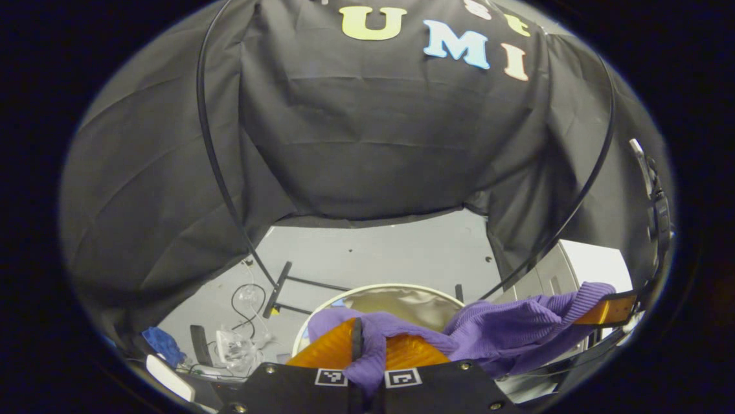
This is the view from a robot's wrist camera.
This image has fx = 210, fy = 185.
What's the 3D distance the surface at x=220, y=346 to the surface at x=269, y=297?
A) 187 millimetres
B) 371 millimetres
C) 94 millimetres
D) 47 millimetres
=> B
What's the 3D distance the surface at x=531, y=175 to the surface at x=358, y=85?
A) 728 millimetres
B) 1056 millimetres
C) 502 millimetres
D) 346 millimetres
=> B
What's the 3D distance the surface at x=418, y=69 to the surface at x=442, y=95?
A) 168 millimetres
B) 798 millimetres
C) 366 millimetres
D) 77 millimetres
=> A
The surface at x=269, y=297: less than 490 millimetres from camera?
A) Yes
B) No
=> B
